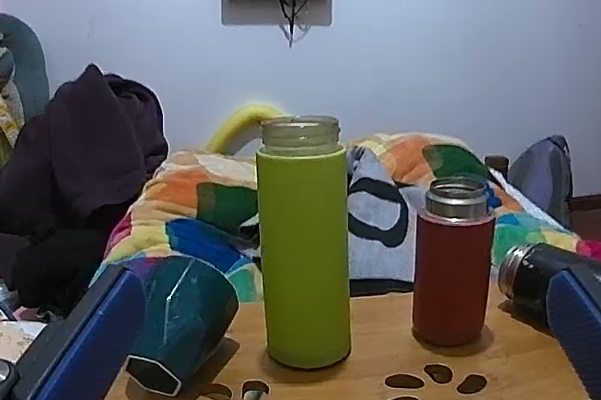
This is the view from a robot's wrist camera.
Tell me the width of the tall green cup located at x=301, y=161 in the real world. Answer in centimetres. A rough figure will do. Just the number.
6

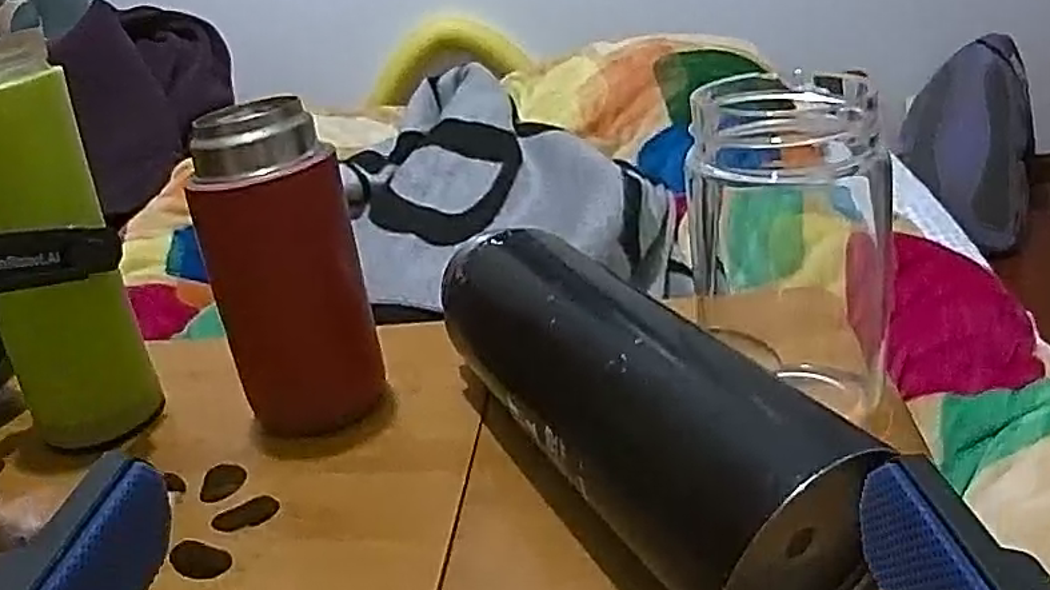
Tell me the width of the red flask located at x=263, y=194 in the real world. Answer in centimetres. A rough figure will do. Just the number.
6

